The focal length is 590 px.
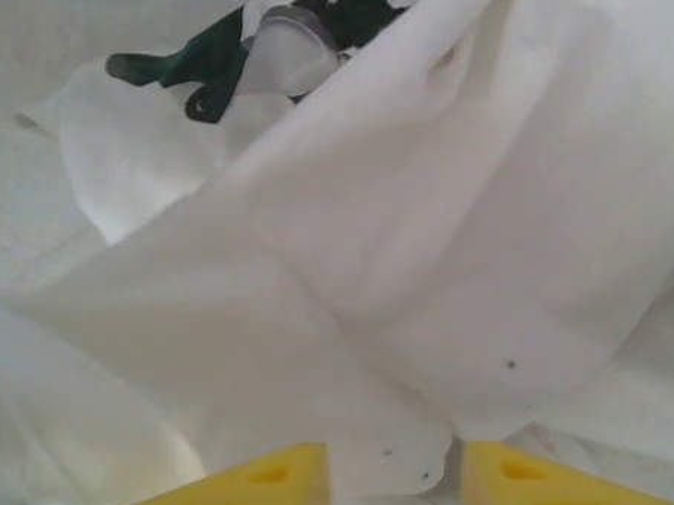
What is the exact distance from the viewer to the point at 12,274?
0.401 metres

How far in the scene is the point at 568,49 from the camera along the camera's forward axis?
0.190 meters

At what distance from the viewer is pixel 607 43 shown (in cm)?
18.7

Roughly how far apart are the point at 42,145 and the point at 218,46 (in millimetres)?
192

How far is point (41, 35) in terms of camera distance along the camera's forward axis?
0.440m

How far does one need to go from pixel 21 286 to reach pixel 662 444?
0.377 m

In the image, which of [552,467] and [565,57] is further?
[565,57]

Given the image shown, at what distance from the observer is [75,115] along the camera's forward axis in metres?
0.286

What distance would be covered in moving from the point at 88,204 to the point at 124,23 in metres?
0.173

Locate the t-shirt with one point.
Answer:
[392,267]

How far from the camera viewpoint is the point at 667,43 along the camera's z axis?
0.583 ft

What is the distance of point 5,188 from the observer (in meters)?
0.427

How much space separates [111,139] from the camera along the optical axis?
0.275 metres

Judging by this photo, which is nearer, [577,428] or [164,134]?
[577,428]

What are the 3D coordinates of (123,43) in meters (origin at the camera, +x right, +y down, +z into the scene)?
(-0.135, -0.132, 0.381)

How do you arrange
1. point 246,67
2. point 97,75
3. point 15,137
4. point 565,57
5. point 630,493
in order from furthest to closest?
1. point 15,137
2. point 97,75
3. point 246,67
4. point 565,57
5. point 630,493

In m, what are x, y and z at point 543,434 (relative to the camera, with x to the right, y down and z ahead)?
(0.072, 0.063, 0.197)
